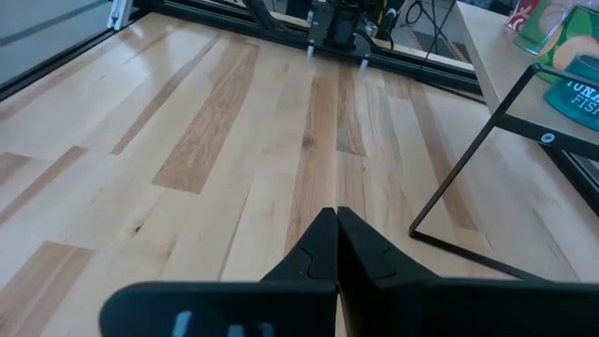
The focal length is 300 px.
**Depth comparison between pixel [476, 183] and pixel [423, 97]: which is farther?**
pixel [423, 97]

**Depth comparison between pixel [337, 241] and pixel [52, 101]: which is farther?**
pixel [52, 101]

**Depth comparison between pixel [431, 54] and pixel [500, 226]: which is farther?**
pixel [431, 54]

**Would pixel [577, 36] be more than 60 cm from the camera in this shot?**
no

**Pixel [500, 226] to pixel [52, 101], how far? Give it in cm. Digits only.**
52.3

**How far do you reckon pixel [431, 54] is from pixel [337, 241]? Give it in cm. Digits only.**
67.2

